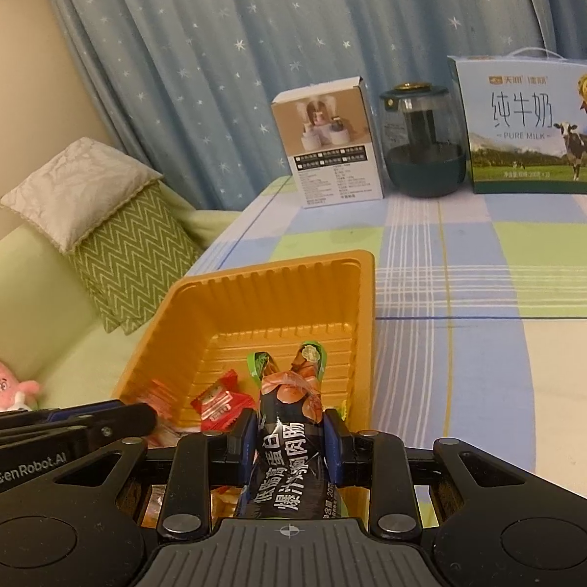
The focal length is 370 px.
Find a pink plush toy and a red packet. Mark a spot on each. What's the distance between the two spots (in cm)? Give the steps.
Pink plush toy: pixel (11, 388), depth ≈ 94.1 cm
Red packet: pixel (219, 402), depth ≈ 28.7 cm
Gap in the image plane ≈ 86.0 cm
Depth gap = 94.1 − 28.7 = 65.4 cm
Straight-line distance = √(gap in the image plane² + depth gap²) = √(86.0² + 65.4²) = 108.0 cm
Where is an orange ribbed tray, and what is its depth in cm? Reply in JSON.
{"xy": [280, 265], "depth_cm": 34.9}
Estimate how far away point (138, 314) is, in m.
1.11
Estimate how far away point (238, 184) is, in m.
1.21
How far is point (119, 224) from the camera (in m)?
1.05
